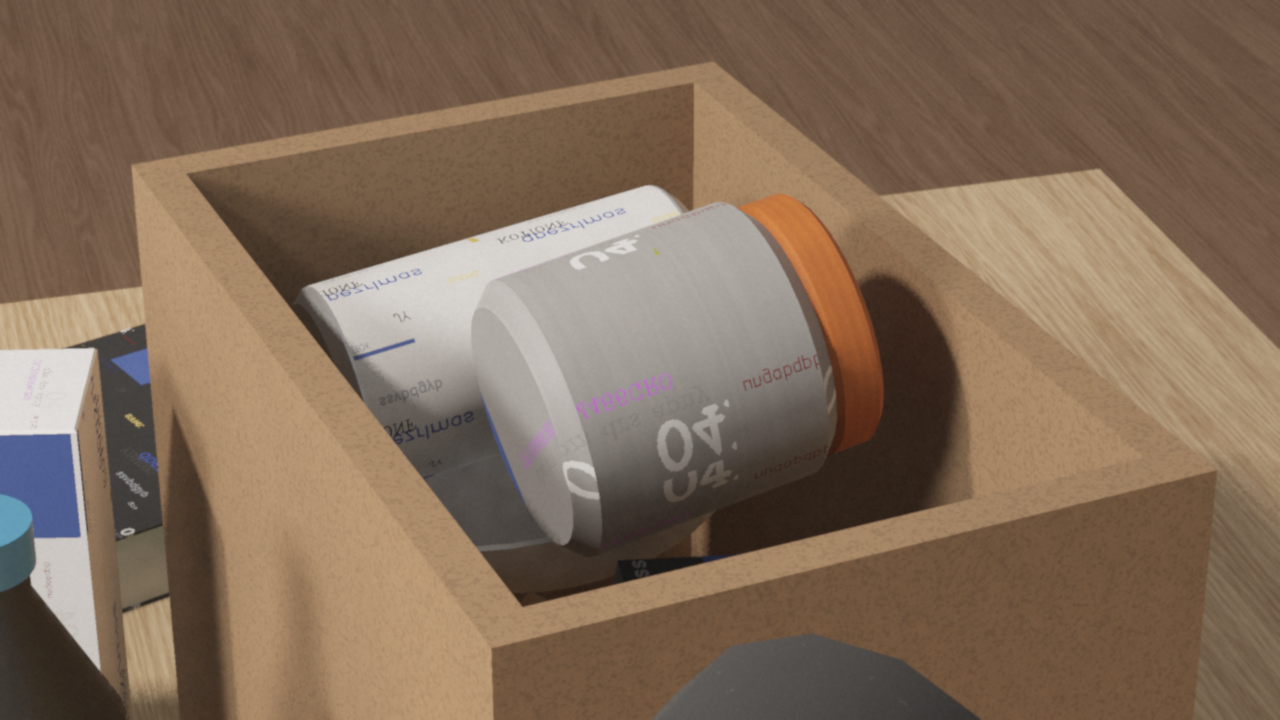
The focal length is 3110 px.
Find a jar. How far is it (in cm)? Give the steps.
Position in the image: (676, 370)
Edge pixels: (494, 435), (865, 306)
Span in pixels = sqrt((865 - 494)^2 + (435 - 306)^2) = 393 px
Actual span ≈ 11.6 cm
Depth = focal length * actual span / span in pixels = 3110 * 11.6 / 393 = 91.8 cm
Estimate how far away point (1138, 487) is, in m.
0.788
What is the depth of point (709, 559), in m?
0.892
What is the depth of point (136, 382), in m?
1.236
